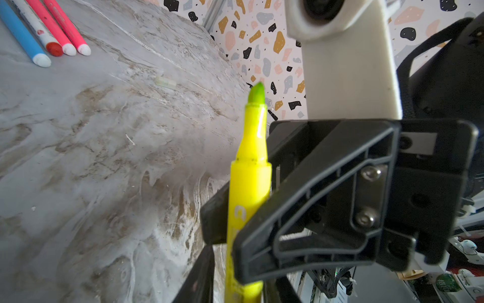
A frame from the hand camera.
### Robot self-check: advance 480 millimeters in gripper direction; still short of the short pale translucent tube? (Y/N)
N

### Operator check: the short pale translucent tube left or right of TCP? Tell me briefly.
Left, no doubt.

### Report the short pale translucent tube's offset above or below the gripper's aim line in the tool frame. Tell me briefly.
I'd say 63 millimeters up.

